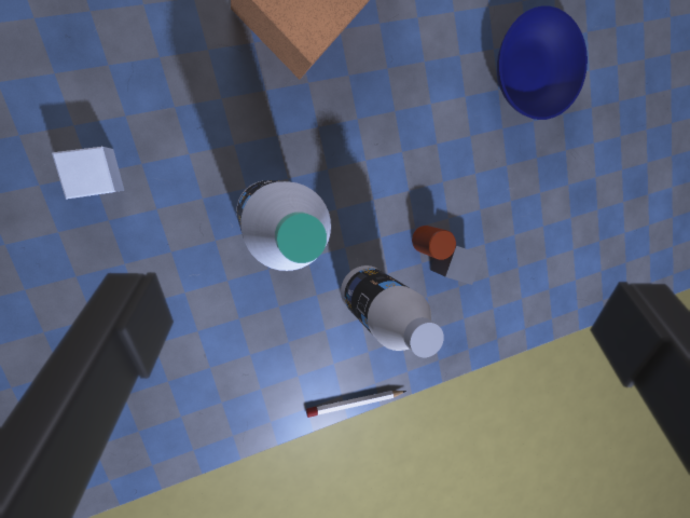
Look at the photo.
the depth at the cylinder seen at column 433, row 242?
approx. 44.4 cm

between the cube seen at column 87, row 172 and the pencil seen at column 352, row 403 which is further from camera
the pencil

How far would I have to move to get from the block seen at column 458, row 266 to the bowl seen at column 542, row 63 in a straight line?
approx. 26.3 cm

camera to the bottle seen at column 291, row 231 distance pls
approx. 24.1 cm

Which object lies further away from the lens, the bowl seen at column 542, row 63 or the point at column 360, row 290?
the bowl seen at column 542, row 63

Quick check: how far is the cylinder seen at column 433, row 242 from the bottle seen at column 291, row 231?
approx. 24.0 cm

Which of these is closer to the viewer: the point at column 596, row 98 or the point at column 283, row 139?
the point at column 283, row 139

